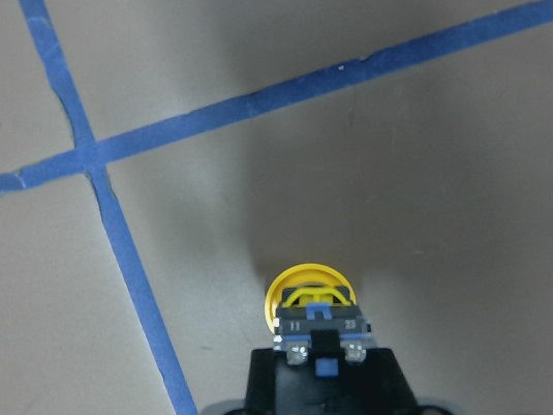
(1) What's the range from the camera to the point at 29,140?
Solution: 20.3 cm
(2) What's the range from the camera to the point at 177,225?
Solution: 20.9 cm
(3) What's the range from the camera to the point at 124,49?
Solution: 19.7 cm
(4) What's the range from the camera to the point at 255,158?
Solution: 20.4 cm
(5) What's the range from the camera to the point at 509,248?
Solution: 21.1 cm
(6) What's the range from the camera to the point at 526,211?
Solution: 20.8 cm
